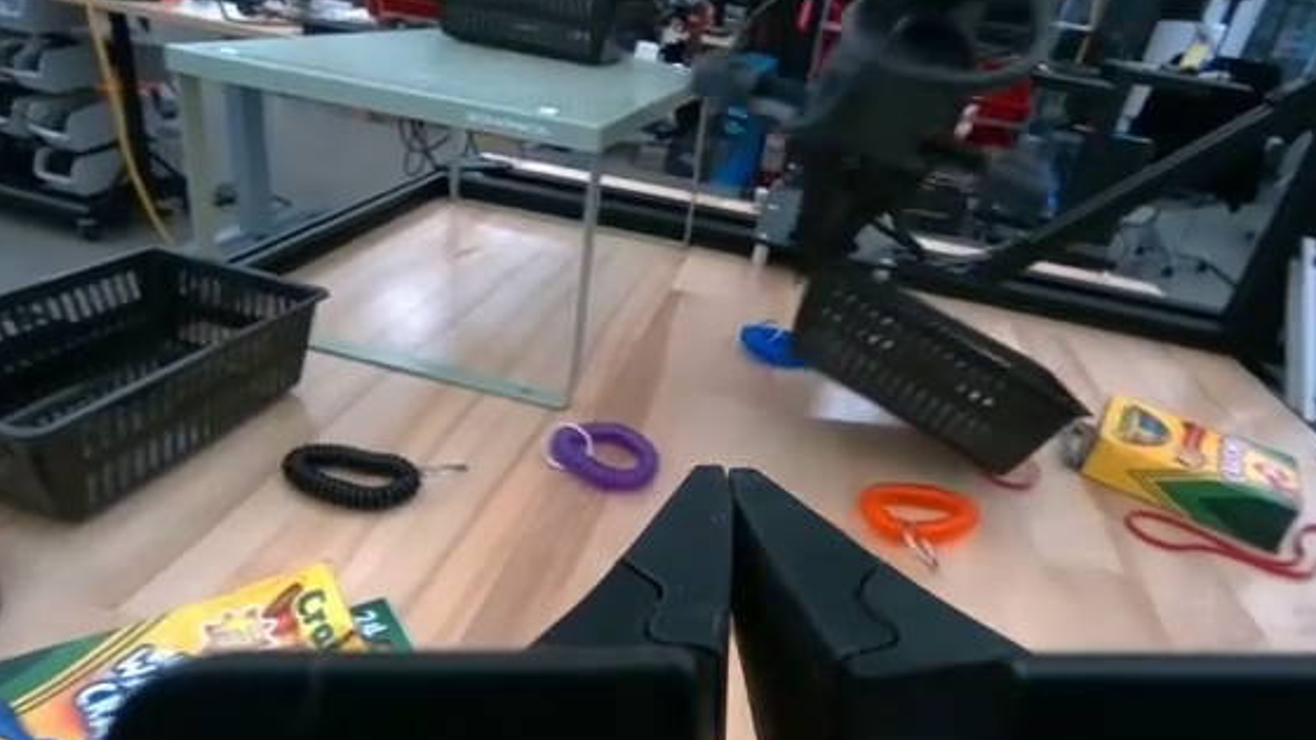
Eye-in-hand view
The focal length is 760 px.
Going sideways from the right border of the picture to the black coil seen at (311, 459), would the path cross the purple coil seen at (572, 452)'s horizontal position? -> Yes.
If this photo is mirrored horizontally, which side of the black coil seen at (311, 459) will the purple coil seen at (572, 452) be on, right or left? -> Left.
